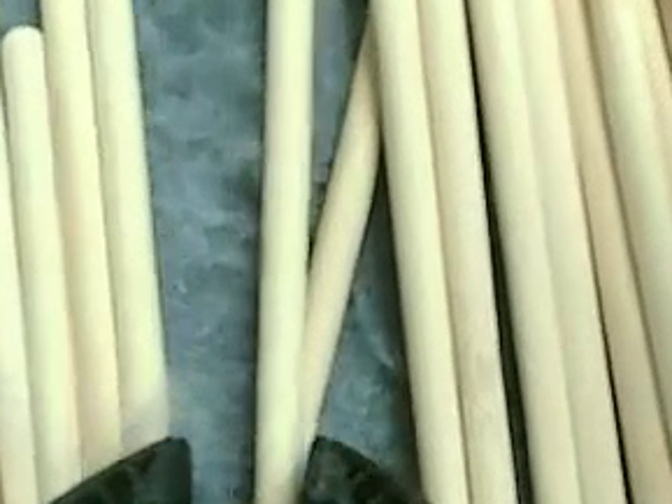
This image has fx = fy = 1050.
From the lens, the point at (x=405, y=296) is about 13.1 centimeters away.
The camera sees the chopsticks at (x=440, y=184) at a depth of 13.2 centimeters.
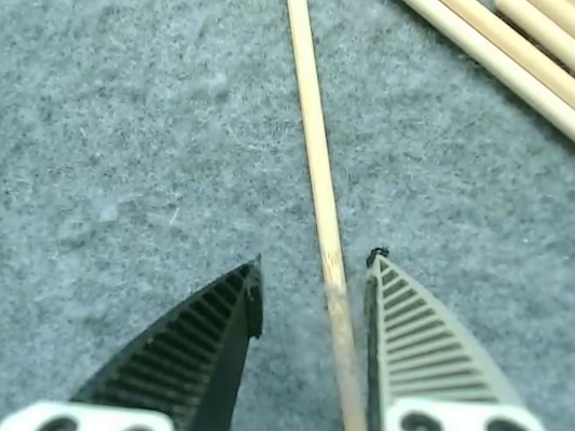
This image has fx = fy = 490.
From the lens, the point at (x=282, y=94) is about 14.0 centimeters away.
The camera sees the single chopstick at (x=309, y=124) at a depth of 13.8 centimeters.
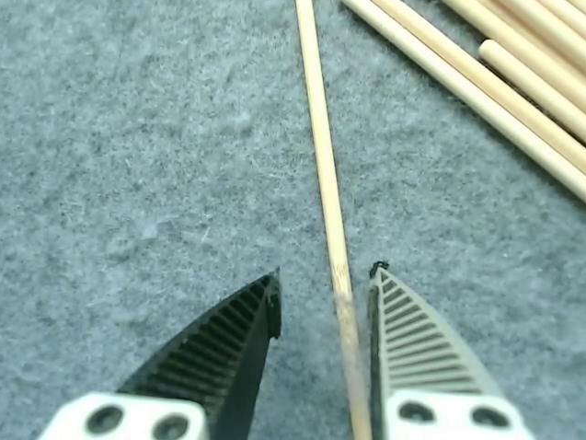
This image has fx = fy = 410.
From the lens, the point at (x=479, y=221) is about 13.1 centimeters away.
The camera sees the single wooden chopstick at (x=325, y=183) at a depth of 13.8 centimeters.
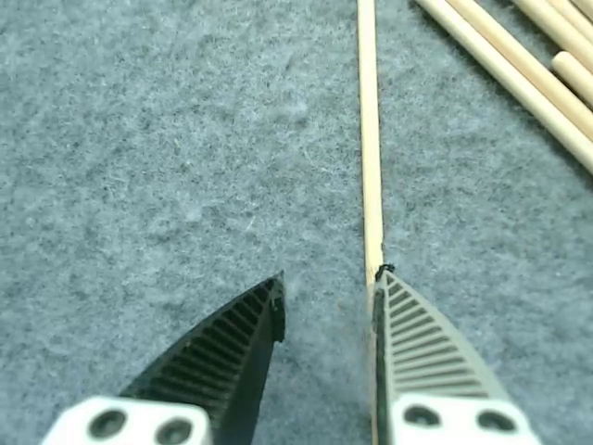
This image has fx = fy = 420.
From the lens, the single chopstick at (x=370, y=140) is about 13.6 centimeters away.
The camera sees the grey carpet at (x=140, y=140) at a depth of 15.0 centimeters.
